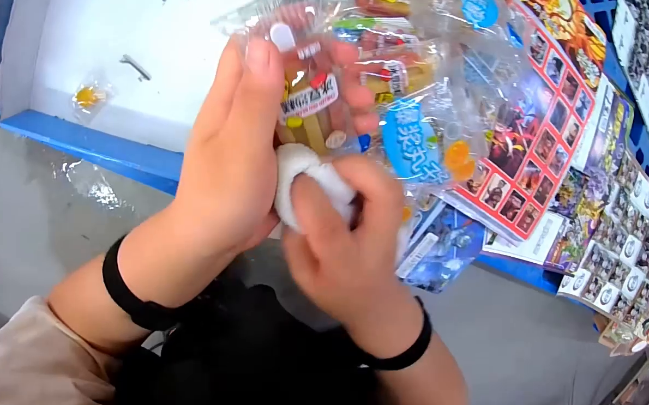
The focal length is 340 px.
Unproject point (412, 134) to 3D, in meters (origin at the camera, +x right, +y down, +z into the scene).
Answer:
(0.062, -0.046, 0.226)

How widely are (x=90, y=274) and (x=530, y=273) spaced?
626 millimetres

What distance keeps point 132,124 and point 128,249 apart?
0.178m

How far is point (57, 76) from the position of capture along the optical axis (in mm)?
257

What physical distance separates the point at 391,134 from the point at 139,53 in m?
0.254

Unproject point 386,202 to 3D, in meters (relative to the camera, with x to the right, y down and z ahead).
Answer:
(0.031, 0.000, 0.169)

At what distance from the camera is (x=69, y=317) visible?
0.190 meters

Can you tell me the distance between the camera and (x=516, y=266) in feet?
1.597

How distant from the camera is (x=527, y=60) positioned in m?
0.299

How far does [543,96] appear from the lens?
320 mm

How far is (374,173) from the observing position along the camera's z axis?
169 mm

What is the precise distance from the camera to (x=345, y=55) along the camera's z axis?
15.0 centimetres

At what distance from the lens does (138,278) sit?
180mm

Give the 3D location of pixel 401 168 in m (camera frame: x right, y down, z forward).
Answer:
(0.056, -0.024, 0.237)

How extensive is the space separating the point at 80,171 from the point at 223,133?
17.95 inches

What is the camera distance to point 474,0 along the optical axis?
0.191m
